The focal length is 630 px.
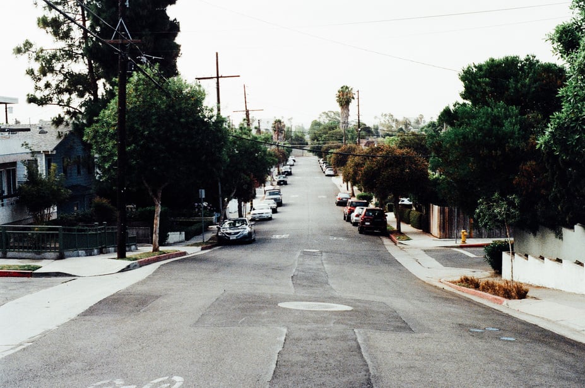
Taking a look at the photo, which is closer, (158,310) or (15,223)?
(158,310)

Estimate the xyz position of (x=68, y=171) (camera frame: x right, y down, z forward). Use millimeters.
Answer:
(-15544, -1576, 43375)

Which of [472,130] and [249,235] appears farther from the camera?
[249,235]

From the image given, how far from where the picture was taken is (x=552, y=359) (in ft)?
31.2

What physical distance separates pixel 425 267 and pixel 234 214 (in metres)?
40.0

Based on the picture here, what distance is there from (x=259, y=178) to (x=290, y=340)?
3995cm

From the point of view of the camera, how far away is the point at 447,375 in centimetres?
813

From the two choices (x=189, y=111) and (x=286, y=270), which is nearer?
(x=286, y=270)

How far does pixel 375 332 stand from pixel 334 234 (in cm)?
3042

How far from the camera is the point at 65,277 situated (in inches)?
744

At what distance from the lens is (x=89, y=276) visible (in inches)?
753

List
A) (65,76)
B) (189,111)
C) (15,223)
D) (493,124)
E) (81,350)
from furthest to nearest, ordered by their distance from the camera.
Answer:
(65,76), (15,223), (189,111), (493,124), (81,350)

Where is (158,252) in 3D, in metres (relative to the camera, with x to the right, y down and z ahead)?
(-5.98, 2.61, 27.83)

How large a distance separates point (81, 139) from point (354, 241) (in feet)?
67.9

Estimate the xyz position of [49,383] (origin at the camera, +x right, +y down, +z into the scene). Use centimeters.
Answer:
(-302, 235, 776)

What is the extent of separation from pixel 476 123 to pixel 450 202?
4012mm

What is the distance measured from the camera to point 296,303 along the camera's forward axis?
47.0 feet

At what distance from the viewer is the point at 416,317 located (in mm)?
12930

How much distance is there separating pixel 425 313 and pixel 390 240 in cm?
2573

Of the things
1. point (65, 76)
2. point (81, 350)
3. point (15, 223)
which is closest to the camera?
point (81, 350)

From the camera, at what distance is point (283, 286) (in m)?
17.9

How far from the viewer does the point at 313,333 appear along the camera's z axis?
1038 centimetres

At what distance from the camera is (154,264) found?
2408 centimetres
